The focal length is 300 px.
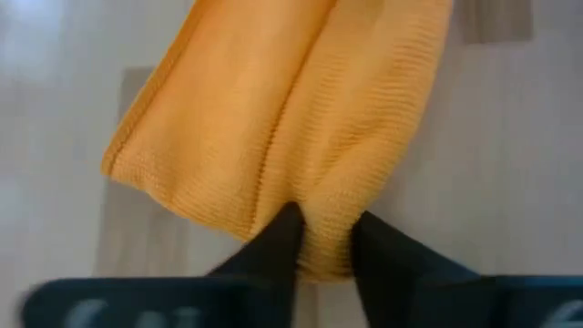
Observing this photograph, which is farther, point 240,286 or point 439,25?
point 439,25

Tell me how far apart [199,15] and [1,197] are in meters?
0.123

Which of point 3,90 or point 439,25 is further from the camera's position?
point 3,90

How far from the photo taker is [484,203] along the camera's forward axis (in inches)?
3.45

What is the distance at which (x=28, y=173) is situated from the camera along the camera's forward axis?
0.131 metres

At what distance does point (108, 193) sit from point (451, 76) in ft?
0.434

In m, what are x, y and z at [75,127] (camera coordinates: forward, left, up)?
(0.128, 0.096, 0.018)

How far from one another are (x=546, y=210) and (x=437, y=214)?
0.100ft

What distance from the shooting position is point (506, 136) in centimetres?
8.7

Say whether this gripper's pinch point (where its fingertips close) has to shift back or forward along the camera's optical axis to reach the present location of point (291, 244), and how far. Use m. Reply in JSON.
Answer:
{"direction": "back", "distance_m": 0.034}

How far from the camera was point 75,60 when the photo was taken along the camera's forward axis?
0.133 m

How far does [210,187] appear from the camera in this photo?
0.100 meters

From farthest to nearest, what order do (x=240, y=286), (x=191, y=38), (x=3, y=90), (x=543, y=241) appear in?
1. (x=3, y=90)
2. (x=191, y=38)
3. (x=543, y=241)
4. (x=240, y=286)

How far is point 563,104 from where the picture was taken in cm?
8.6

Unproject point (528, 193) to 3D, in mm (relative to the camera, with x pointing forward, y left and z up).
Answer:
(85, -69, -8)

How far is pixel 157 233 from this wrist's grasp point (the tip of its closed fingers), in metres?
0.062

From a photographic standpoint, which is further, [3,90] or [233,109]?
[3,90]

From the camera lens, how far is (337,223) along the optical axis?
0.088 meters

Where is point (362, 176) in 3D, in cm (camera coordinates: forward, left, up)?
(8.7, -2.0, -0.3)

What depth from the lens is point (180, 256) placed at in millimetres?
107

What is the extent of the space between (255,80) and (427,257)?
0.076 meters

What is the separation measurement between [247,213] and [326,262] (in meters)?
0.030

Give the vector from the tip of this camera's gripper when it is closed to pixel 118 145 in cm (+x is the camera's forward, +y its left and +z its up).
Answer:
(0.1, 7.6, 2.7)

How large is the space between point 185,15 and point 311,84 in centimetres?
6.0

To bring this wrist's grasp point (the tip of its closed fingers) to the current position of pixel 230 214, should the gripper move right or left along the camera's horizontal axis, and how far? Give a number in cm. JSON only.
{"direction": "left", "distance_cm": 3.1}

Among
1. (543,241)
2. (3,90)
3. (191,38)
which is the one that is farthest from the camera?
(3,90)

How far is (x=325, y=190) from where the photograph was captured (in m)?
0.090
